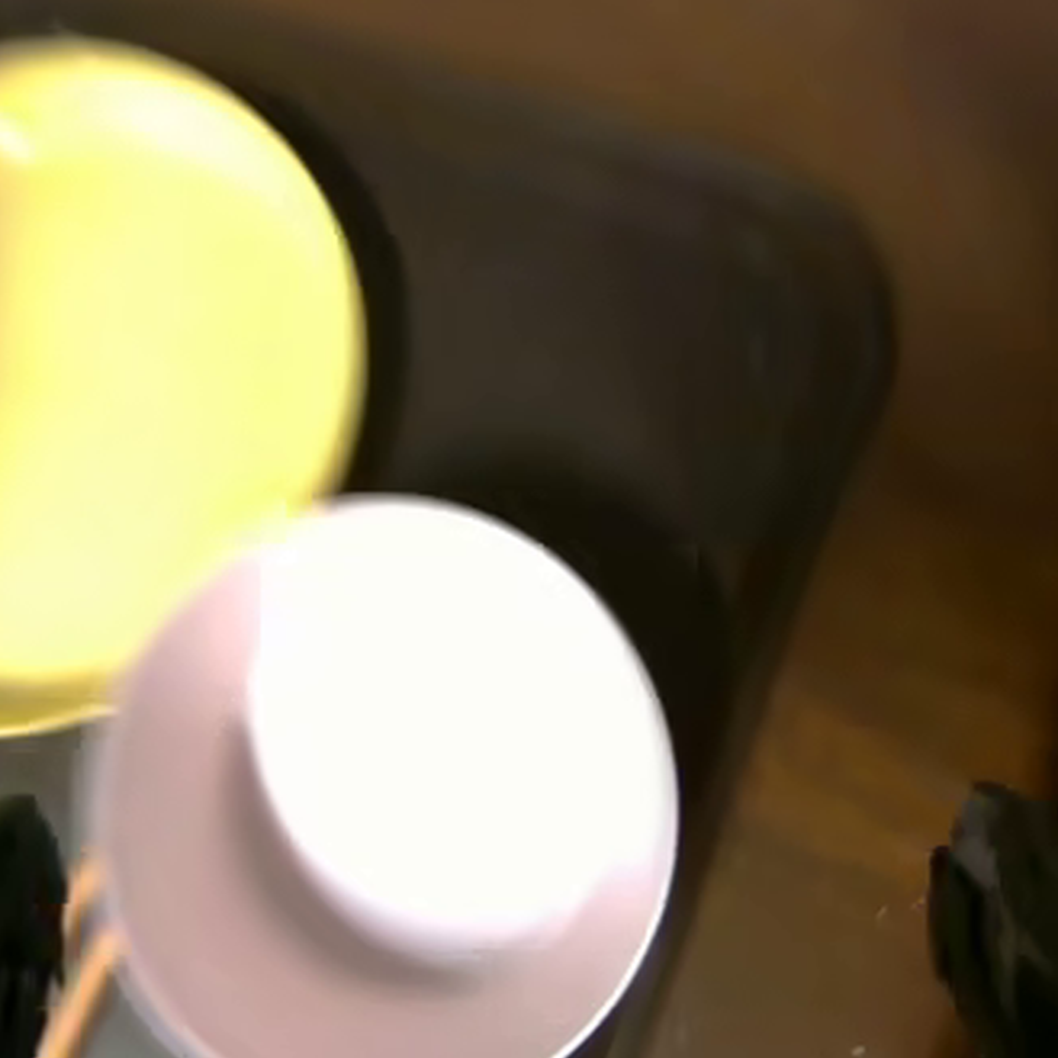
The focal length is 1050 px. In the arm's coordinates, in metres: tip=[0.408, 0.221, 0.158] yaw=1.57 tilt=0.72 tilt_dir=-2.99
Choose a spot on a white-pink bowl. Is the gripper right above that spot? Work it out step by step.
White-pink bowl: at (393, 779)
Where the gripper would land: (572, 836)
Error right in the picture ~ -0.043 m
Error up in the picture ~ 0.012 m
Picture right, in the arm's axes = (cos(yaw), sin(yaw)) = (cos(1.57), sin(1.57)) = (0.001, 1.000)
Picture up, in the arm's axes = (-sin(yaw), cos(yaw)) = (-1.000, 0.001)
Move = error right * picture right + error up * picture up = -0.043 * (0.001, 1.000) + 0.012 * (-1.000, 0.001) = (-0.012, -0.043) m
New position = tip + move = (0.408, 0.221) + (-0.012, -0.043) = (0.396, 0.178) m
Length of the move = sqrt((-0.012)**2 + (-0.043)**2) = 0.045 m
Lined up (within 0.02 m)? 0.045 >= 0.02, so no
